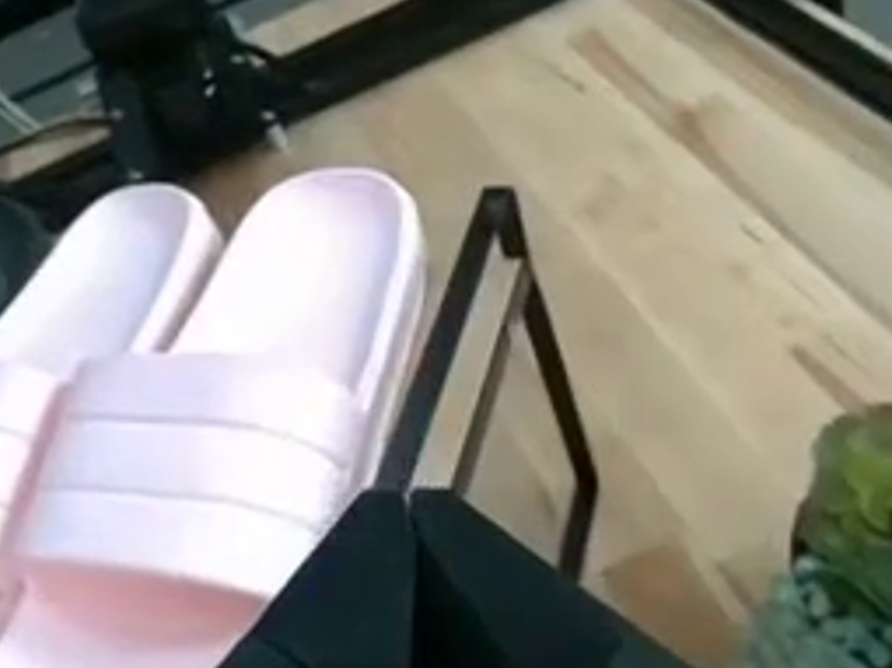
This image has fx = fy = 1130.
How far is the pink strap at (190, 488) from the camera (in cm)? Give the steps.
Actual span ≈ 6.7 cm
Edge pixels: (177, 576), (210, 358)
Span in pixels = √((210 - 177)² + (576 - 358)²) = 220 px
Distance from the camera = focal length × actual span / span in pixels = 1130 × 6.7 / 220 = 34.4 cm
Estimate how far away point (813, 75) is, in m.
0.701
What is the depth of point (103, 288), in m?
0.462
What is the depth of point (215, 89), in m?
0.865
